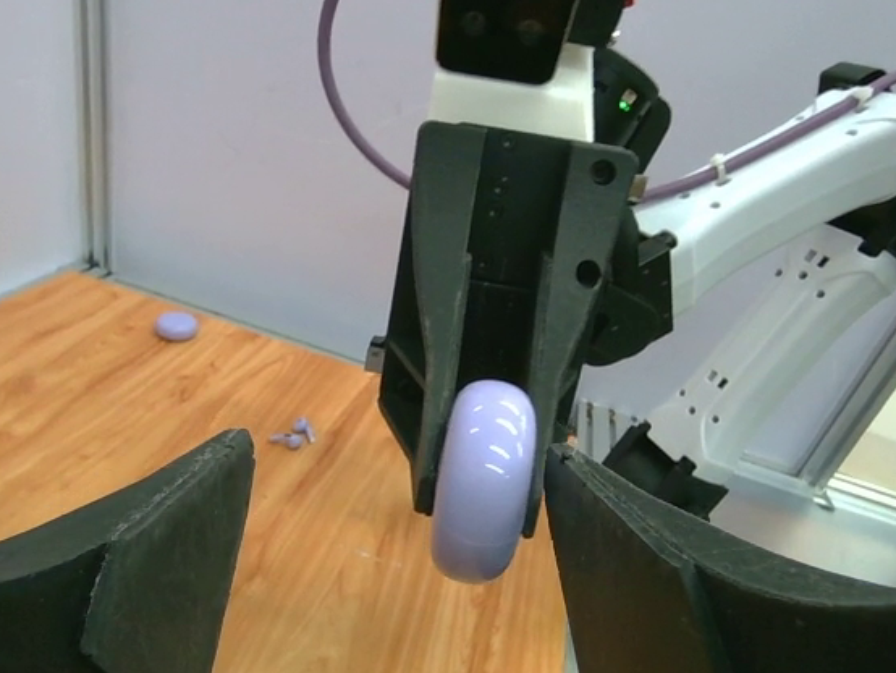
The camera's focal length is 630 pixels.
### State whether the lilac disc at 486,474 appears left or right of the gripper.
I'm going with right.

